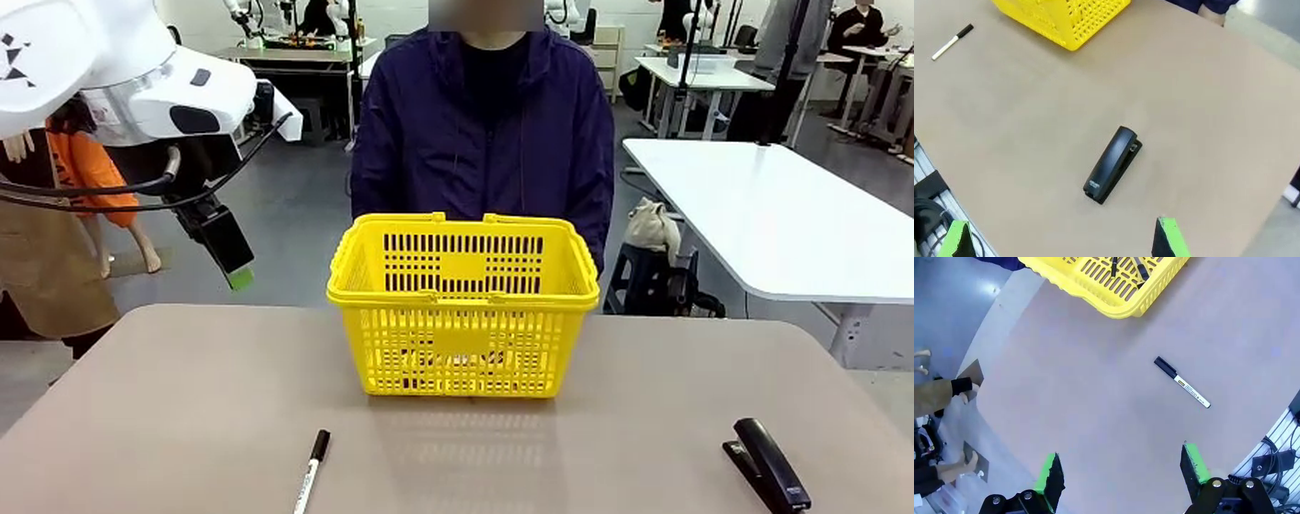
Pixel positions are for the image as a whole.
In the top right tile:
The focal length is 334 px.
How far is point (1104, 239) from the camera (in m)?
0.469
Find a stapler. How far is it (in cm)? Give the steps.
Position in the image: (1113, 162)
Edges: (1089, 197), (1133, 131)
Size in the image = √((1133 - 1089)² + (197 - 131)²) = 79 px
Actual size ≈ 11.9 cm
Depth = focal length × actual size / size in the image = 334 × 11.9 / 79 = 50.3 cm
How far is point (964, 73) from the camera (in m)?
0.743
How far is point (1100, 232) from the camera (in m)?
0.477
